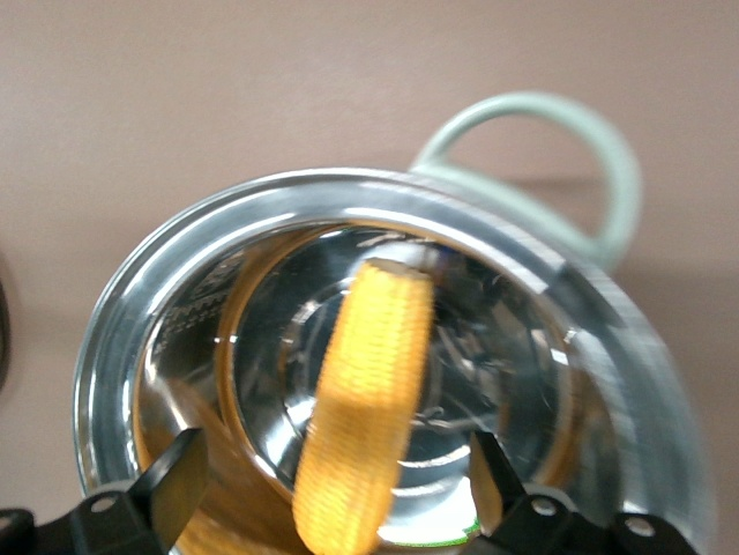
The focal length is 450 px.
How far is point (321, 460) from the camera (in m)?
0.19
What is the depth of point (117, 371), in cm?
18.6
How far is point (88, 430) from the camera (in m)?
0.19
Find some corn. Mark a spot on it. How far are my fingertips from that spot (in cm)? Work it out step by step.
Where the fingertips would meet: pixel (343, 442), depth: about 16.4 cm
Corn: pixel (370, 382), depth: about 17.9 cm
Ahead = object depth - fingertip depth = 17.9 - 16.4 = 1.5 cm
Right of the fingertips: about 1.0 cm
Down from the fingertips: about -1.9 cm
Total distance = sqrt(ahead^2 + right^2 + down^2) = sqrt(1.5^2 + 1.0^2 + (-1.9)^2) = 2.6 cm
